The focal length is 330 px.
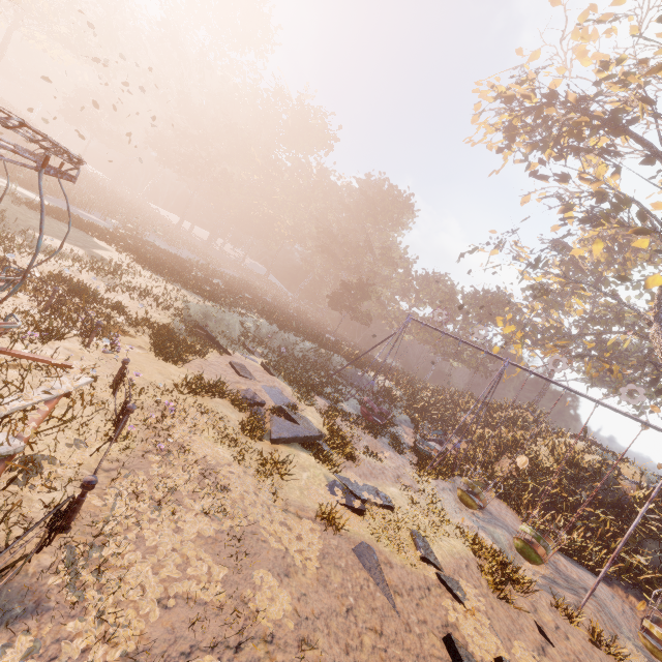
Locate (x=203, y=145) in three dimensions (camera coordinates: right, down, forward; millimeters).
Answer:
(-19381, -28170, 50219)

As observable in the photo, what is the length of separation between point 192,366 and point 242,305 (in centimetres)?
1384

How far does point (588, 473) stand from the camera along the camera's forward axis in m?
16.8

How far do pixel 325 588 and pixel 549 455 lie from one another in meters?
18.8

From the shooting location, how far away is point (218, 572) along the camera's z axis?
450cm

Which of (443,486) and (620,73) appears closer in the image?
(443,486)

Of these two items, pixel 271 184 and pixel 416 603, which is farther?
pixel 271 184

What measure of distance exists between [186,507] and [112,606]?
5.96ft

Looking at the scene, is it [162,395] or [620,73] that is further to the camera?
[620,73]

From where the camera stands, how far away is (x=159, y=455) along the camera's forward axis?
19.9 ft

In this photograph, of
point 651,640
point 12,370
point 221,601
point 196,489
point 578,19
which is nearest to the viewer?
point 221,601

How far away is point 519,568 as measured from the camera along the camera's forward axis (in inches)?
373

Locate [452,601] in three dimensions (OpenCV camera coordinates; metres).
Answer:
(2.63, 5.86, 7.17)

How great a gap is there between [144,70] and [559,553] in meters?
65.3

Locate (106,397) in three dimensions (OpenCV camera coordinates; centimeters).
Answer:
(-469, 139, 691)

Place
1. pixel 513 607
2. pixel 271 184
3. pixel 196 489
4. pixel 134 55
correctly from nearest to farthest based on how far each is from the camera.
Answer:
pixel 196 489, pixel 513 607, pixel 134 55, pixel 271 184

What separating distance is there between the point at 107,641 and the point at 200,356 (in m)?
10.4

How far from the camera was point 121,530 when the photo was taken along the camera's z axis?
4.34 metres

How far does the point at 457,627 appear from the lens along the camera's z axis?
21.3 ft

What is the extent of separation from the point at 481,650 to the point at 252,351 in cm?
1451

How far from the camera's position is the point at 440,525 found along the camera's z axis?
33.2 ft

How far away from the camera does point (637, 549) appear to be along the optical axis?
14.9 metres

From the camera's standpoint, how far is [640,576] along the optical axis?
44.1 feet
